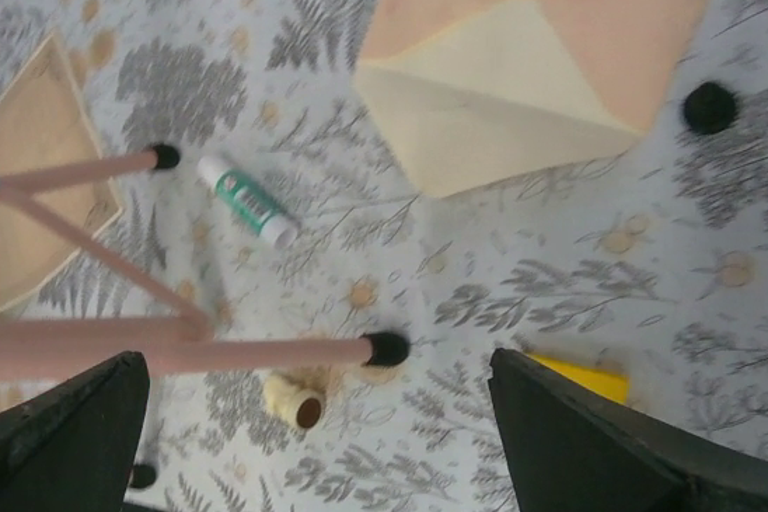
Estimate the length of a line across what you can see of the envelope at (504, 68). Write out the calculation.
Actual span ≈ 16.1 cm
Edge pixels: (356, 68), (673, 68)
Apparent span = 673 − 356 = 317 px
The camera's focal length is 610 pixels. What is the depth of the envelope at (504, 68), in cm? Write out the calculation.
Distance from the camera = focal length × actual span / apparent span = 610 × 16.1 / 317 = 31.0 cm
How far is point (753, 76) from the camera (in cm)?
25.2
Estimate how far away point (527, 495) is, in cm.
12.1
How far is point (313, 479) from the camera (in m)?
0.37
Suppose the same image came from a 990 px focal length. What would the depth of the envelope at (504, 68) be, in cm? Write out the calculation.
Distance from the camera = focal length × actual span / apparent span = 990 × 16.1 / 317 = 50.3 cm
